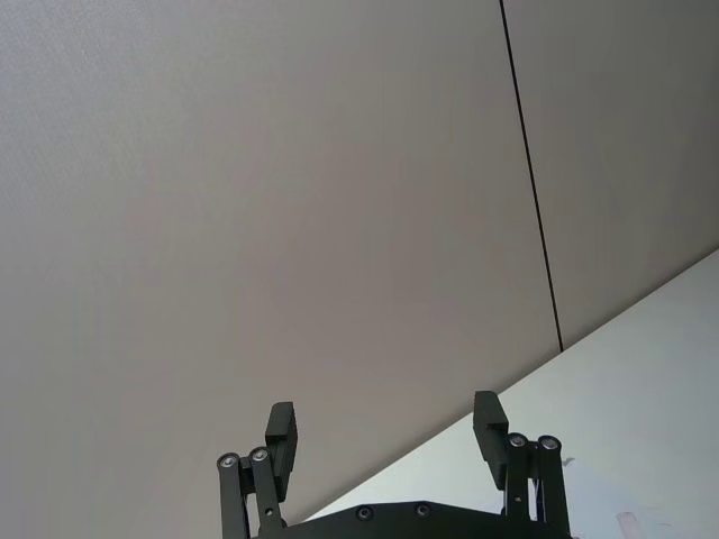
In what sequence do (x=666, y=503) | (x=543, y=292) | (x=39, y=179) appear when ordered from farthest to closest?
(x=543, y=292), (x=666, y=503), (x=39, y=179)

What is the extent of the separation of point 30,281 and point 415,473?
31.6cm

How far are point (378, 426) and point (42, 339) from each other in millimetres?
289

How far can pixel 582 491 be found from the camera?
322mm

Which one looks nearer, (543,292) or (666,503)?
(666,503)

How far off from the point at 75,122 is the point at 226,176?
98 mm

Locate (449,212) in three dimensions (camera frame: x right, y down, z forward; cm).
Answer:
(8.9, -5.7, 43.2)

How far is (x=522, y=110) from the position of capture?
1.498 ft

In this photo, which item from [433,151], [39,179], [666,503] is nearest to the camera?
[39,179]

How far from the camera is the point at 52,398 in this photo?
294mm

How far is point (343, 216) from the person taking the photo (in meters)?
0.377

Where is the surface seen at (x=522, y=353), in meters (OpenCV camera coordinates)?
(0.194, 0.096, 0.519)

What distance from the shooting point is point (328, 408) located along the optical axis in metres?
0.401

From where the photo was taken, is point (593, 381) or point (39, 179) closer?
point (39, 179)

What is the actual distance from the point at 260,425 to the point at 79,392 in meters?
0.138

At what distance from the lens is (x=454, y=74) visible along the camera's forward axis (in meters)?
0.407

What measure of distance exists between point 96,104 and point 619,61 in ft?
1.811

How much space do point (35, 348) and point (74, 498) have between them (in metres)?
0.114

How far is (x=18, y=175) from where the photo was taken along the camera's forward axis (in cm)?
26.6

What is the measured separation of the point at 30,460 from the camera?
293 mm

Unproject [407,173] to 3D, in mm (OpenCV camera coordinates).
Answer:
(44, -89, 401)

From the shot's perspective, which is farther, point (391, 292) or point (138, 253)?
point (391, 292)

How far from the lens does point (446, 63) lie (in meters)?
0.401
